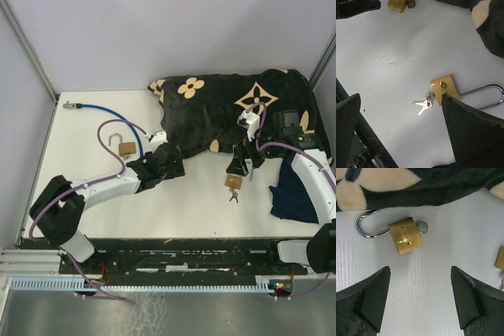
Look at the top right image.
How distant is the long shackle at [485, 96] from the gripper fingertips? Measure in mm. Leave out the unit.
220
